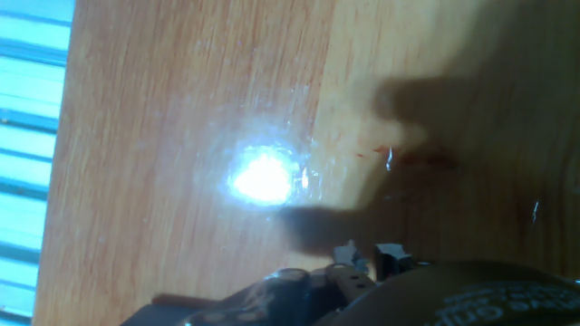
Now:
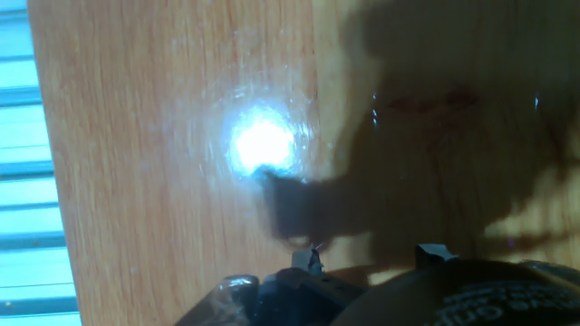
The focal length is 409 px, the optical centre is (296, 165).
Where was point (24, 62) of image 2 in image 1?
[60, 27]
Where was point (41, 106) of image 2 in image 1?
[63, 69]
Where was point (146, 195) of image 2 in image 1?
[133, 173]
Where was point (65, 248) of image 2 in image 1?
[45, 201]
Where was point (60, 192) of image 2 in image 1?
[56, 150]
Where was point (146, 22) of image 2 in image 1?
[179, 20]
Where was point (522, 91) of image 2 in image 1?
[500, 169]
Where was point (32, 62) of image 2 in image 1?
[68, 29]
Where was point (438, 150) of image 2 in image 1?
[410, 203]
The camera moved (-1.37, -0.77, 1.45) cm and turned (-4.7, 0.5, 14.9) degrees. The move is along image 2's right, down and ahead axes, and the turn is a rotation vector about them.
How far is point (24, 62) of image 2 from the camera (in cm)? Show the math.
Same point in image 1: (60, 27)
Lens distortion: small
Without the rotation = (60, 27) rotated by (4.7, -0.5, -14.9) degrees = (16, 57)
Parallax in x = 16 - 24 = -8 px, too small to triangulate
Depth by eye ≈ 24.2 cm
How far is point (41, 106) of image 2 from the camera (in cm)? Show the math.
Same point in image 1: (63, 69)
Lens distortion: small
Without the rotation = (63, 69) rotated by (4.7, -0.5, -14.9) degrees = (33, 98)
Parallax in x = 33 - 41 = -8 px, too small to triangulate
Depth by eye ≈ 24.6 cm
